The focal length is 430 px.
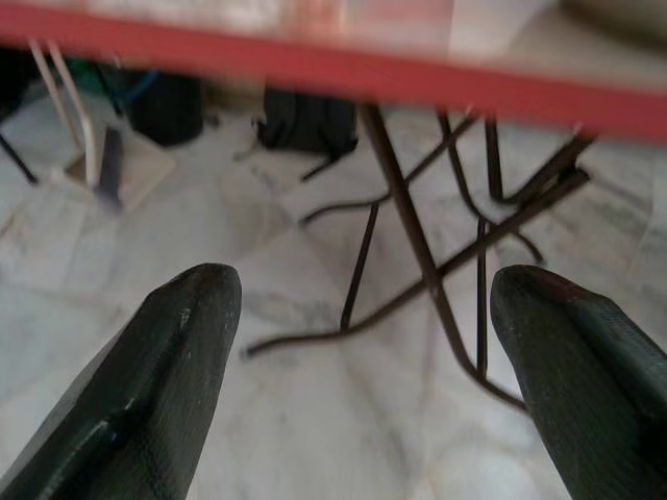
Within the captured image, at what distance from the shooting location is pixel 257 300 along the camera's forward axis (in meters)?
0.970

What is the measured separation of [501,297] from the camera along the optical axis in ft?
0.314

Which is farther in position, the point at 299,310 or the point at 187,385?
the point at 299,310

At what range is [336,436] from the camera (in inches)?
30.55

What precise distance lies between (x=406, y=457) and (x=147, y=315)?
793 mm

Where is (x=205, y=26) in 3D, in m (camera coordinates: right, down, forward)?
(-0.049, -0.084, 0.158)

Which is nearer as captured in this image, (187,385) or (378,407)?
(187,385)

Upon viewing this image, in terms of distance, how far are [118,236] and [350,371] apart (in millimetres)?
693

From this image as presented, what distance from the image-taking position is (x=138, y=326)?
6.8 centimetres

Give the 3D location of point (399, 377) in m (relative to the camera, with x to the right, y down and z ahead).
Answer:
(0.127, 0.259, 0.862)

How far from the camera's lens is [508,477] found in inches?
29.36

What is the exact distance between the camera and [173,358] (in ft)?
0.206

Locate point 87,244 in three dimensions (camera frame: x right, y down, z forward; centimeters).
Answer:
(-63.0, -1.5, 106.2)

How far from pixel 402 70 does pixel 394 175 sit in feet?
1.140

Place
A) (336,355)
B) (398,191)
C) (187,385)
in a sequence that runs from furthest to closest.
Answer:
(336,355)
(398,191)
(187,385)

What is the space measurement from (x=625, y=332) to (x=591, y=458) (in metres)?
0.020

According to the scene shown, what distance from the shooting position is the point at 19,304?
927mm

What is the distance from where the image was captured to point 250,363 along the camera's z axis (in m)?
0.866

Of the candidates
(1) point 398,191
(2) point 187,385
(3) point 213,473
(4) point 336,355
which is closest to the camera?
(2) point 187,385

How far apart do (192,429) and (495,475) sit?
0.829 metres

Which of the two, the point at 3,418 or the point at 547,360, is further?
the point at 3,418

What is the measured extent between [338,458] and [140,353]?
776 mm

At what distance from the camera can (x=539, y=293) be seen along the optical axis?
0.082m
